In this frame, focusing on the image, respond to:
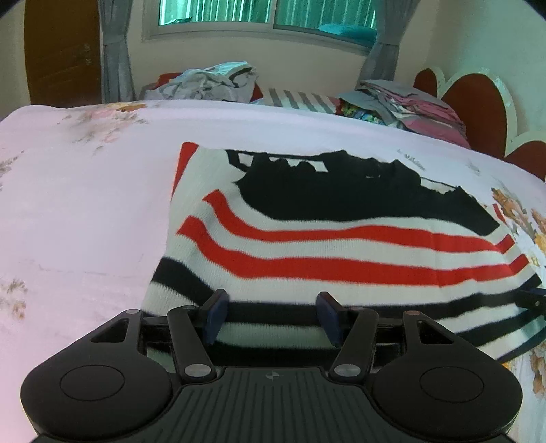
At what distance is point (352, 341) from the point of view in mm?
76

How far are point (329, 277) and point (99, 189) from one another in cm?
25.4

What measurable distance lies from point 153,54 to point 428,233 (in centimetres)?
186.4

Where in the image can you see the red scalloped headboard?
(478, 102)

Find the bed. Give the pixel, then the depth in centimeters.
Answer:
(85, 204), 21.5 centimeters

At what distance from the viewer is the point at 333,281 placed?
0.573 ft

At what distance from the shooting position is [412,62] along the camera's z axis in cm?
138.2

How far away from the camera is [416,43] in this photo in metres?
1.271

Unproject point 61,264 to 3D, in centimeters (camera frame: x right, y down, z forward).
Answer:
(-18.7, 2.4, 16.5)

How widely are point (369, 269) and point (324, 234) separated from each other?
0.148ft

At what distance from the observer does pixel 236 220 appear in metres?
0.206

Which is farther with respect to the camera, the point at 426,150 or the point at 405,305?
the point at 426,150

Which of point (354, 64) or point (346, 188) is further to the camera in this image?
point (354, 64)

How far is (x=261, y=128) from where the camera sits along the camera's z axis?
0.368m

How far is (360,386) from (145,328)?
0.079 meters

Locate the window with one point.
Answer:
(266,17)

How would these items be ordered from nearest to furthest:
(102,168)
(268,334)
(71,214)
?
(268,334) < (71,214) < (102,168)

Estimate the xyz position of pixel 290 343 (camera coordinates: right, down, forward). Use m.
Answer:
(0.010, 0.065, 0.146)

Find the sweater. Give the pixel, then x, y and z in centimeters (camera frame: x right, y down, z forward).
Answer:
(341, 245), at (5.1, 0.7, 19.2)

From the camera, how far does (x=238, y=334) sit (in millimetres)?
145

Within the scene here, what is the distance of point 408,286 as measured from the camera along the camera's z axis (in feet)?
0.589
